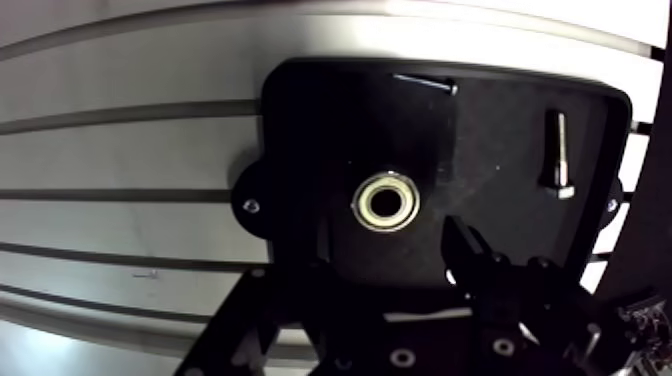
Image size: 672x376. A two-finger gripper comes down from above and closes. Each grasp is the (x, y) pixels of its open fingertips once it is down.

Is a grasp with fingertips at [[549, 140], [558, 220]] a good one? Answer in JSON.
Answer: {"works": false, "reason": "finger_hits_object"}

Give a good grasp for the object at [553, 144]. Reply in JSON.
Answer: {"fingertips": [[515, 171], [592, 157]]}

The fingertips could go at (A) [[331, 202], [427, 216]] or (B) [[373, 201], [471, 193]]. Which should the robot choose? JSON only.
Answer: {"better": "A", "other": "finger_hits_object"}

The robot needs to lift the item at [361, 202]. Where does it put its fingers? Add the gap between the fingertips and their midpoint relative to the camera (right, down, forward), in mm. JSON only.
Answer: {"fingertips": [[333, 210], [434, 179]], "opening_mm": 55, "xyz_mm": [32, 2, 198]}

